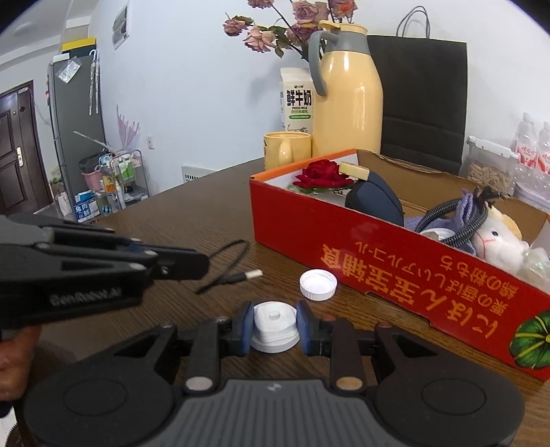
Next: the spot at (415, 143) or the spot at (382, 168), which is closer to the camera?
spot at (382, 168)
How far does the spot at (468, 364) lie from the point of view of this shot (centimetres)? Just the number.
5.2
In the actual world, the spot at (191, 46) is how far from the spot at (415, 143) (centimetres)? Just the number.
104.4
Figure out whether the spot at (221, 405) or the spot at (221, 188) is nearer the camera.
spot at (221, 405)
